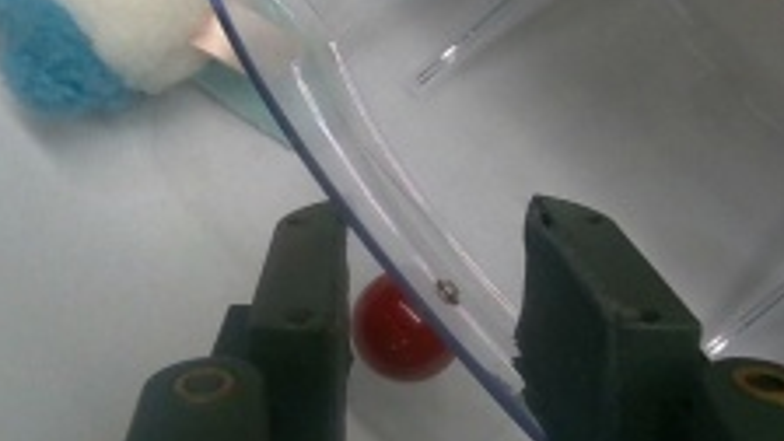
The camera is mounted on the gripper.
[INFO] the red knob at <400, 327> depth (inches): 4
